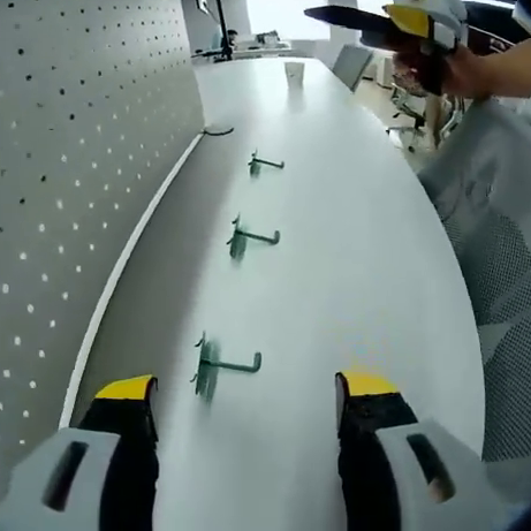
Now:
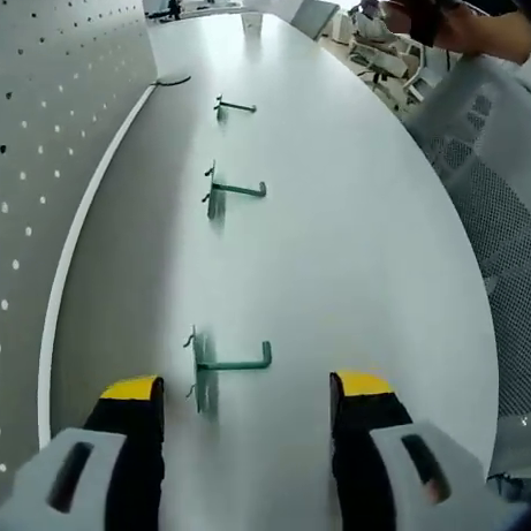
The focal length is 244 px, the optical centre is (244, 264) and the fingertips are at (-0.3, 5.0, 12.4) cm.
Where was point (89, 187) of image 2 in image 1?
[134, 232]
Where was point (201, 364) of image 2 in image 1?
[205, 360]
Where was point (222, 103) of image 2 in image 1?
[255, 159]
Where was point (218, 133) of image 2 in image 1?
[249, 186]
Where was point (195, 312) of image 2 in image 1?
[209, 324]
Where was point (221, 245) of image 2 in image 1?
[237, 278]
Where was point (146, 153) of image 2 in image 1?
[188, 202]
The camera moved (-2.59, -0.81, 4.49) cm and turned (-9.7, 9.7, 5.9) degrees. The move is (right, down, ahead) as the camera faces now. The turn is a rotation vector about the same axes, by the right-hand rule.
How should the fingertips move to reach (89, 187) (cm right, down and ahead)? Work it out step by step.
In image 1: (134, 232)
Lens distortion: too large to triangulate
Depth ≈ 18.1 cm
Right of the camera ≈ -14.1 cm
Down from the camera ≈ -7.0 cm
Offset = (right, down, depth) - fingertips = (-14.1, -7.0, 18.1) - (-0.3, 5.0, 12.4) = (-13.8, -12.0, 5.7) cm
Between the fingers? no
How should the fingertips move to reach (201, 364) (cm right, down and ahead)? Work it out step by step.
In image 1: (205, 360)
Lens distortion: small
Corrected for the turn = (205, 360) rotated by (9.7, -9.7, -5.9) degrees = (172, 323)
Parallax in y = 323 - 364 = -41 px
Pixels from centre = 323 - 264 = 59 px
Depth = (focal length * move down - pixels from centre * move ahead) / parallax = (244 * (-0.81) - 59 * 4.49) / (-41) = (-197.64 - 264.91) / (-41) = -462.55 / (-41) = 11.3 cm
Right of the camera ≈ -2.1 cm
Down from the camera ≈ 5.0 cm
Offset = (right, down, depth) - fingertips = (-2.1, 5.0, 11.3) - (-0.3, 5.0, 12.4) = (-1.8, 0.0, -1.1) cm
Between the fingers? yes
